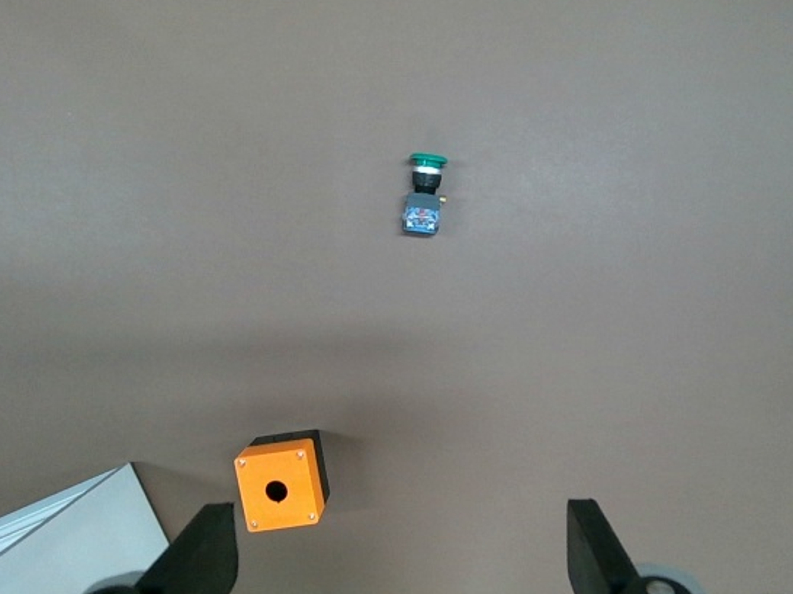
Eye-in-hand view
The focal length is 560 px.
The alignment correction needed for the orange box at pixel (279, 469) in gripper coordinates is 5.6 in to the left and 5.7 in down.
